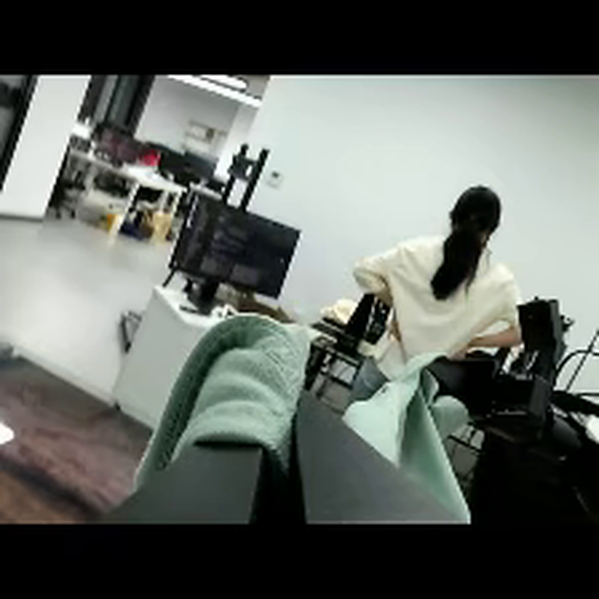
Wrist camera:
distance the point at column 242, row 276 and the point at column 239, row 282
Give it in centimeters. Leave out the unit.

2.9

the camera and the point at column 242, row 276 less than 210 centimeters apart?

No.

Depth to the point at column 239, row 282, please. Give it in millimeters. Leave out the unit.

3158

